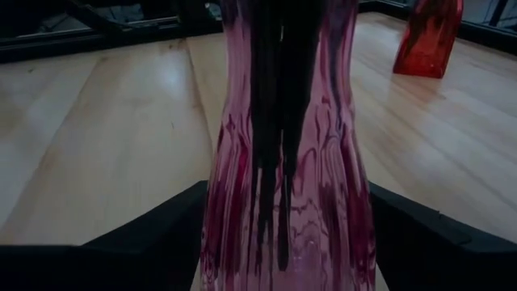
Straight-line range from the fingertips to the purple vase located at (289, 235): 0.034 m.
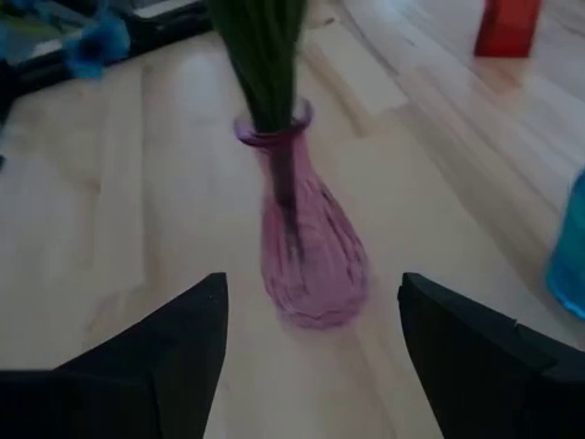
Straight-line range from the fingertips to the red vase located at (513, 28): 0.393 m.
